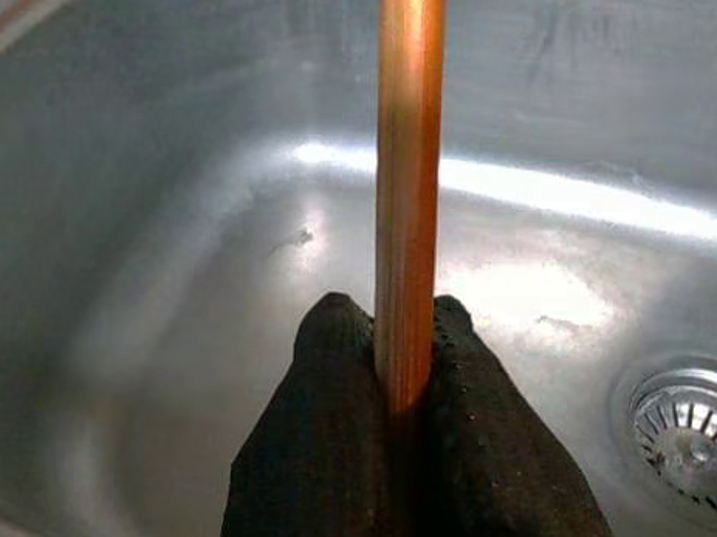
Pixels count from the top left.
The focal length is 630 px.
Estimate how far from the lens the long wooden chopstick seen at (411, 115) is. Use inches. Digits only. 3
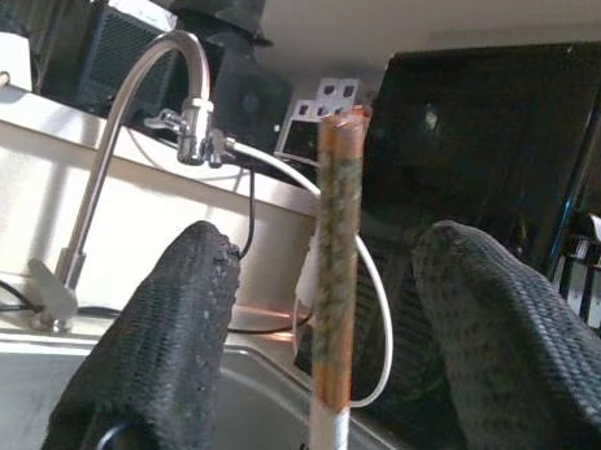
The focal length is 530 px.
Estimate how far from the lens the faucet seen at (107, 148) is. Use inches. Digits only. 22
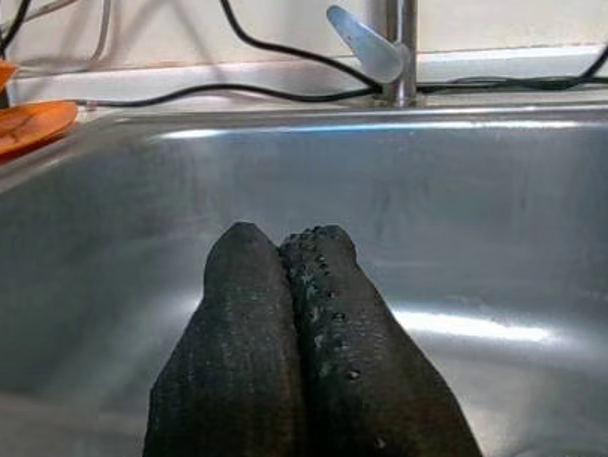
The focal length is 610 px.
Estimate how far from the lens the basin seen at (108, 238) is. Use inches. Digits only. 19
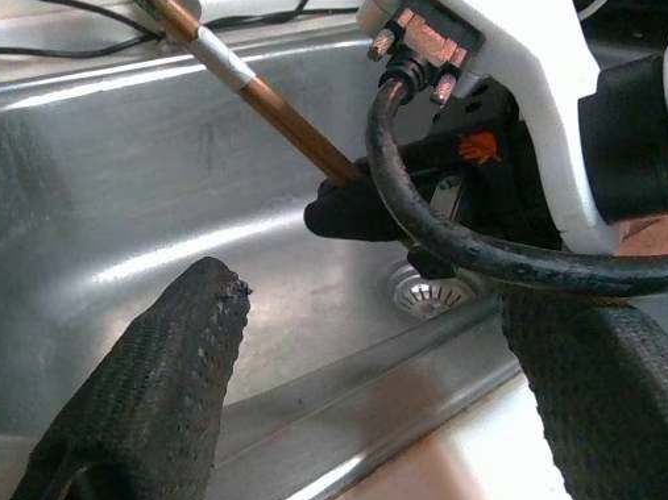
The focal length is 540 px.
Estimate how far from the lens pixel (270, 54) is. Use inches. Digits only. 19
